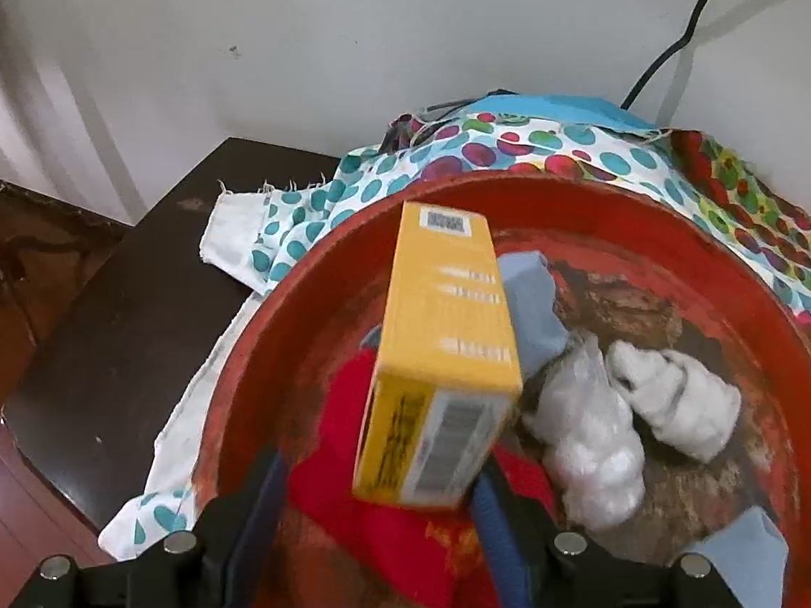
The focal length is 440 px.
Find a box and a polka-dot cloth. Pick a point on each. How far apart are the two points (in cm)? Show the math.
Box: pixel (447, 376), depth ≈ 8.5 cm
Polka-dot cloth: pixel (662, 172), depth ≈ 26.1 cm
Difference in the image plane ≈ 23.8 cm
Depth difference = 26.1 - 8.5 = 17.6 cm
Straight-line distance = √(difference in the image plane² + depth difference²) = √(23.8² + 17.6²) = 29.6 cm
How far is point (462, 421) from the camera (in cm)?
9.0
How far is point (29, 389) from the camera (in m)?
0.36
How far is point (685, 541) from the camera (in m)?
0.15
